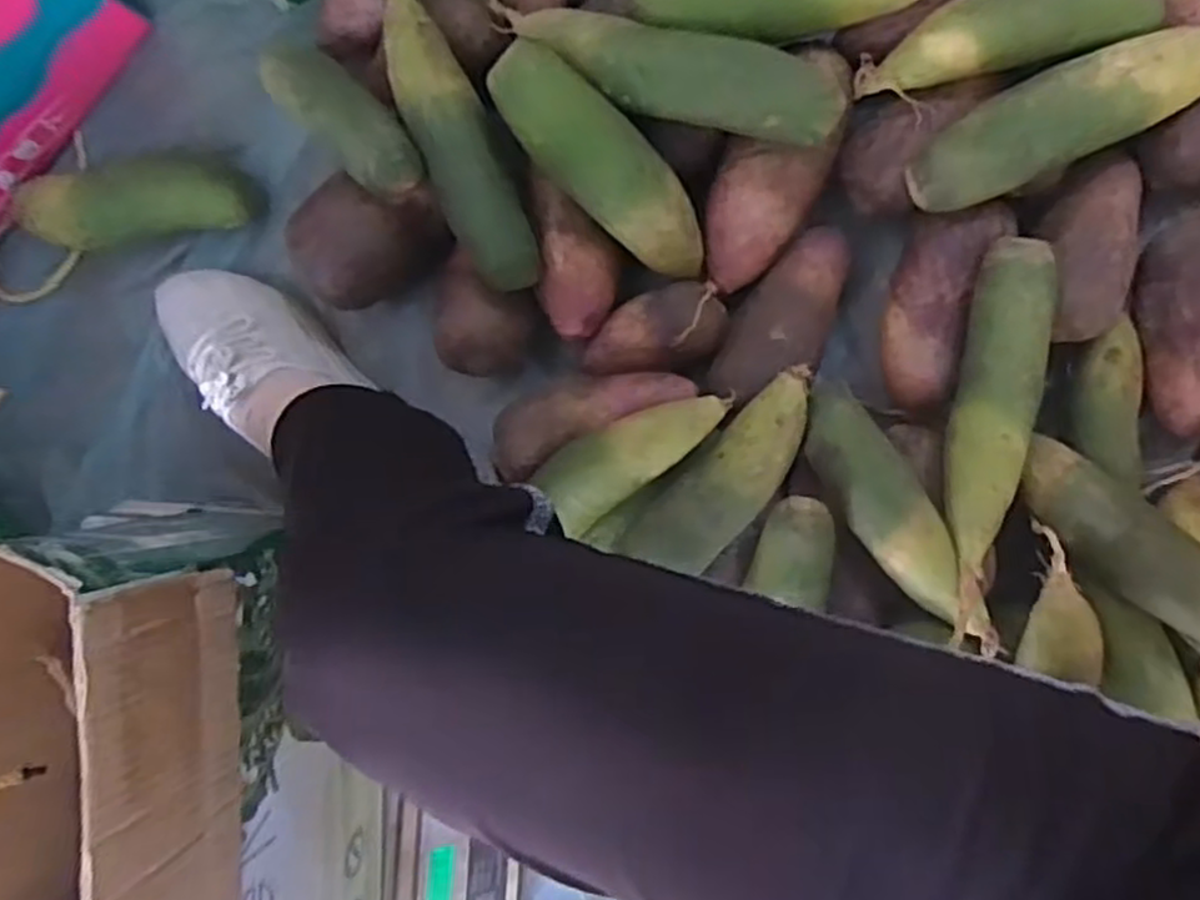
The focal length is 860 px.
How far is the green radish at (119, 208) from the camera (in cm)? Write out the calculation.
Endpoints: (14, 221), (248, 181)
Actual span ≈ 18.2 cm
Apparent span = √((248 - 14)² + (221 - 181)²) = 237 px
Depth = focal length · actual span / apparent span = 860 · 18.2 / 237 = 66.0 cm
